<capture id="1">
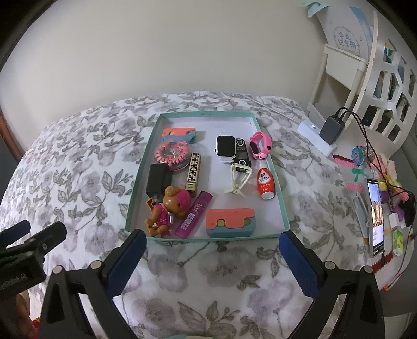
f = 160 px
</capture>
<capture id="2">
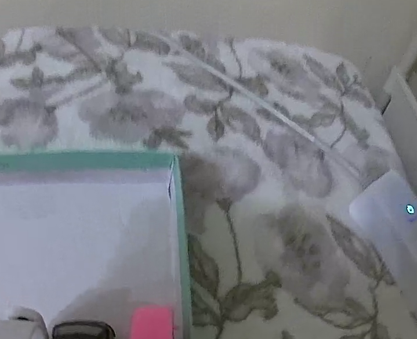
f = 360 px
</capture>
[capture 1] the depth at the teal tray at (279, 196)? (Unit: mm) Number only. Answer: 240
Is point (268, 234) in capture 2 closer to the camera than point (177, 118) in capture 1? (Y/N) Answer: Y
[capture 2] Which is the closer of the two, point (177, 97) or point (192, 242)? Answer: point (192, 242)
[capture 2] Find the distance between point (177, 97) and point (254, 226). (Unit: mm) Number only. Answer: 125
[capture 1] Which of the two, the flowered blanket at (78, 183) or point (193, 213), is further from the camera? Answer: flowered blanket at (78, 183)
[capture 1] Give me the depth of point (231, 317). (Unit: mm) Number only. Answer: 157
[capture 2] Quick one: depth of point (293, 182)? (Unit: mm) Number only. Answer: 263
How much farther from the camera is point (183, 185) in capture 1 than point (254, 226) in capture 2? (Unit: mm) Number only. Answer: 41
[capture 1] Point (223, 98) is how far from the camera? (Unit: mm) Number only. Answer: 467
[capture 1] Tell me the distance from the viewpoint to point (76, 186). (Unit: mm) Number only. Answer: 271
